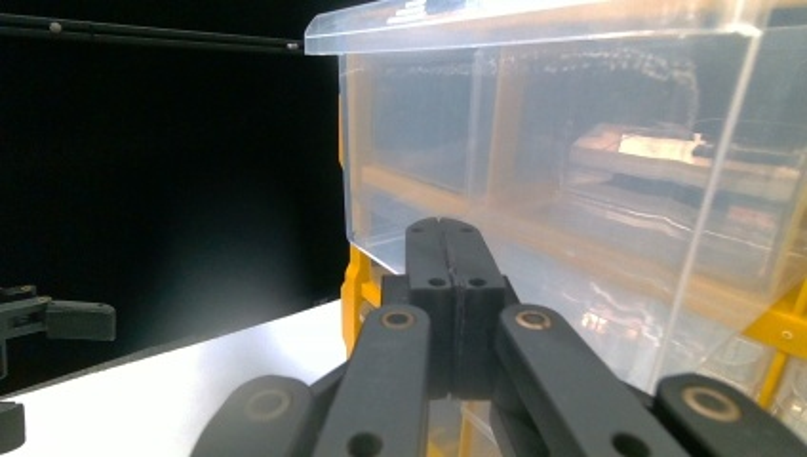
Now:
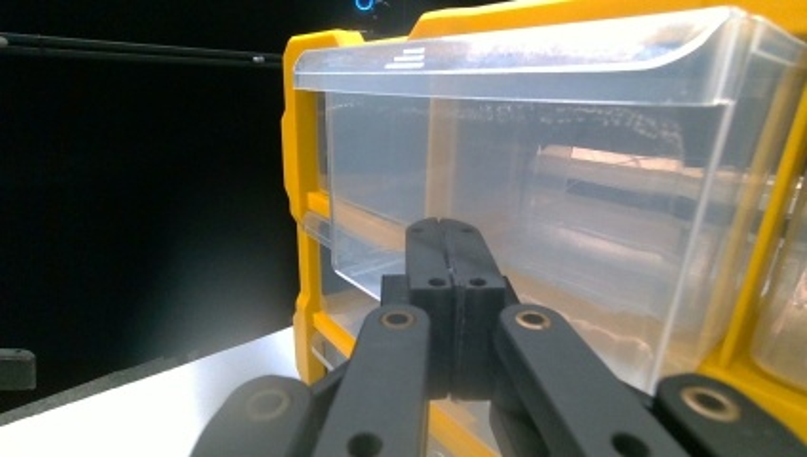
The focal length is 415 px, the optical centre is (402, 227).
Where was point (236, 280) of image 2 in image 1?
[267, 263]
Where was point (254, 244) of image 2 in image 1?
[284, 228]
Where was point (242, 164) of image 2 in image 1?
[275, 149]
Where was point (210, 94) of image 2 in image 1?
[246, 79]
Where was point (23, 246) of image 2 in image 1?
[74, 223]
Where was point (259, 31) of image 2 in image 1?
[290, 17]
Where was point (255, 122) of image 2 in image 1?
[289, 108]
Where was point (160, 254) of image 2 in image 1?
[197, 234]
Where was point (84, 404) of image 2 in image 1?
[144, 364]
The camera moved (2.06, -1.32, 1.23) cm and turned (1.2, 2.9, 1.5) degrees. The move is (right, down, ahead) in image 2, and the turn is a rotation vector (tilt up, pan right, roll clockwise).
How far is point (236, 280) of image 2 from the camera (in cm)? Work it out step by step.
Same point in image 1: (267, 263)
Lens distortion: small
With the camera's turn undone = (267, 263) rotated by (-1.2, -2.9, -1.5) degrees = (244, 276)
Parallax in x = 244 - 236 = 8 px, too small to triangulate
Estimated depth: about 128.3 cm
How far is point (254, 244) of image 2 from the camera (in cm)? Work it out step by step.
Same point in image 1: (284, 228)
Lens distortion: small
With the camera's turn undone = (284, 228) rotated by (-1.2, -2.9, -1.5) degrees = (261, 240)
Parallax in x = 261 - 254 = 7 px, too small to triangulate
Estimated depth: about 129.0 cm
